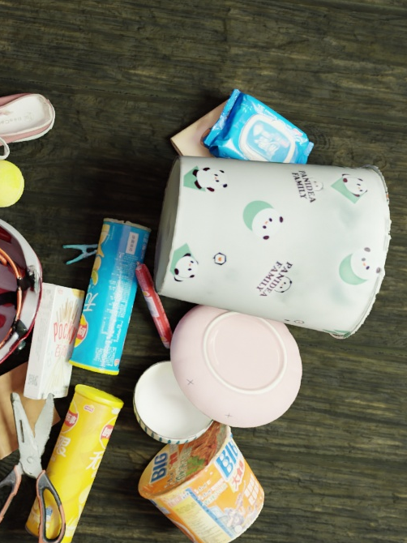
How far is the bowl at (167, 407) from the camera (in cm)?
104.1
